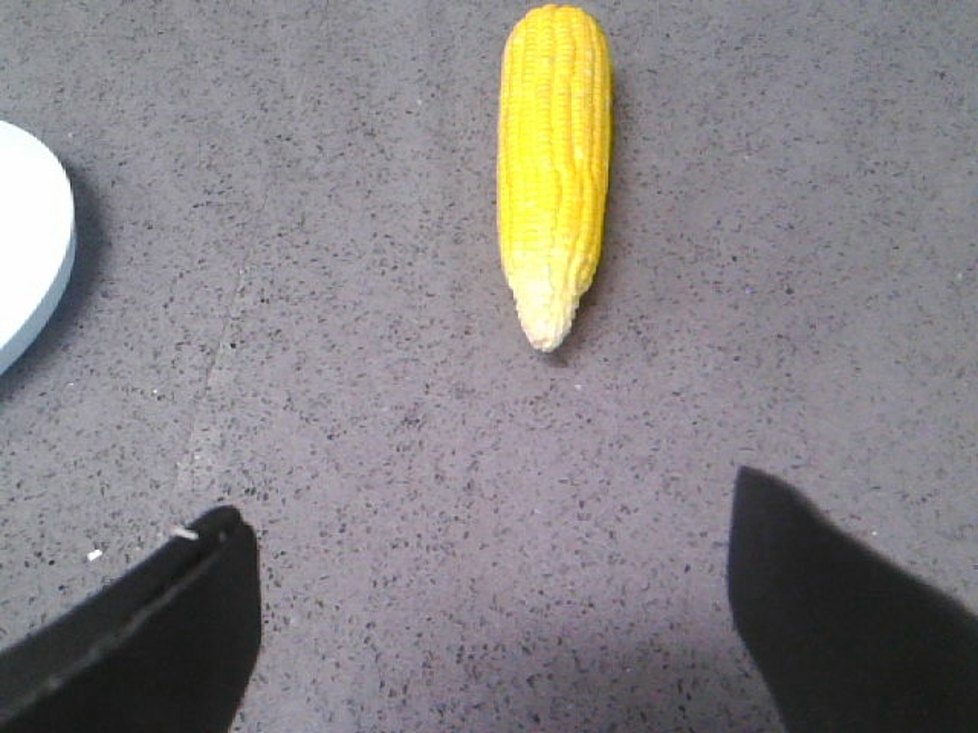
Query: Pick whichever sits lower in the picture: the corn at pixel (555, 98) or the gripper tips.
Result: The gripper tips.
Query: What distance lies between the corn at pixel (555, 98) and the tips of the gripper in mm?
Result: About 251 mm.
